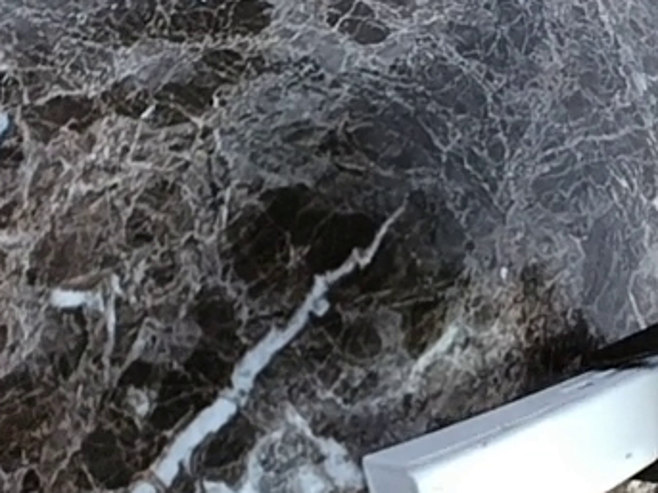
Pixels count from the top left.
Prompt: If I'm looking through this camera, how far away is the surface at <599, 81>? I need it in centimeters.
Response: 22.8

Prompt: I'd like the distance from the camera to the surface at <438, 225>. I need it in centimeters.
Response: 17.9

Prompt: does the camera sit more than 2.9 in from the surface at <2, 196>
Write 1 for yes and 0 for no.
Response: 1

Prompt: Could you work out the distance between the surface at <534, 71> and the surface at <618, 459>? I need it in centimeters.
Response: 12.8

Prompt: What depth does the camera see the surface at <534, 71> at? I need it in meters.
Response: 0.211

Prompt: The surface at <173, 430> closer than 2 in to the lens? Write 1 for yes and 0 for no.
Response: 0

